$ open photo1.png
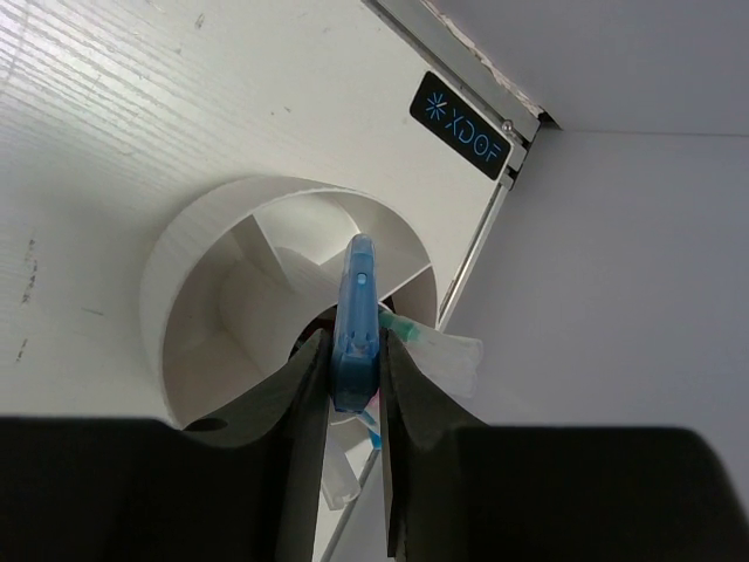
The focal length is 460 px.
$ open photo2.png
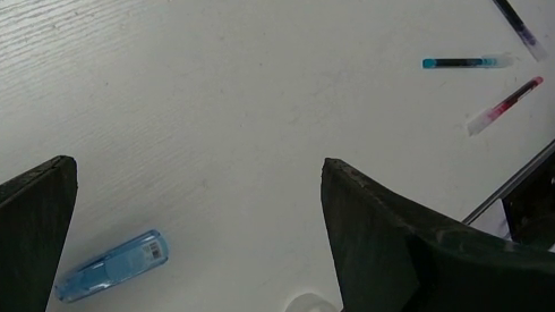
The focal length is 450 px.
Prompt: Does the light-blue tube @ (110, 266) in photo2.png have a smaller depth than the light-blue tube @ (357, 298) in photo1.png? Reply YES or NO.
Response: NO.

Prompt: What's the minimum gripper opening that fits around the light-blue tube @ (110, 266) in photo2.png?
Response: 1 inch.

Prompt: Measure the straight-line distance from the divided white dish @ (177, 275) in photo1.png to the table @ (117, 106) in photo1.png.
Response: 4 inches.

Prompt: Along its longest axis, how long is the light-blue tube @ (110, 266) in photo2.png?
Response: 3 inches.

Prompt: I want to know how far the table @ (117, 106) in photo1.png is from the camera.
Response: 9 inches.

